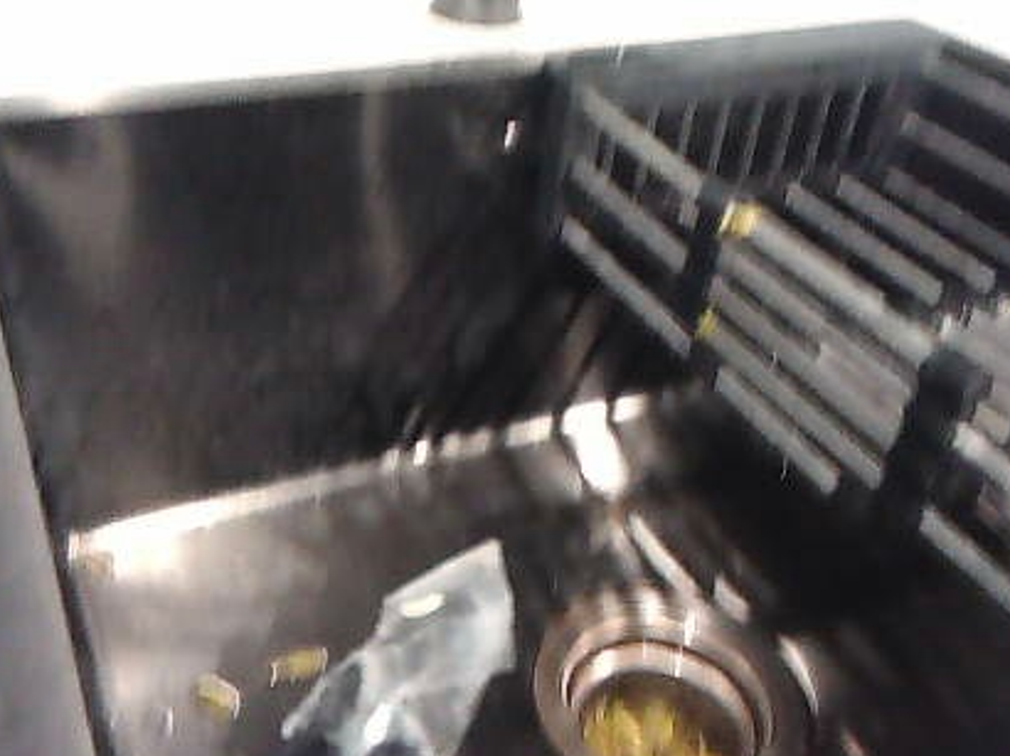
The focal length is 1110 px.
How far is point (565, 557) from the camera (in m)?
0.530
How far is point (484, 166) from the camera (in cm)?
49.3
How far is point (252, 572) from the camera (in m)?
0.504
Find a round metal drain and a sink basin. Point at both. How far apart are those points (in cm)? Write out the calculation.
Round metal drain: at (673, 710), depth ≈ 47.9 cm
Sink basin: at (257, 348), depth ≈ 49.0 cm
Gap across the image ≈ 23.7 cm
Depth gap = 49.0 − 47.9 = 1.1 cm
Straight-line distance = √(gap across the image² + depth gap²) = √(23.7² + 1.1²) = 23.7 cm
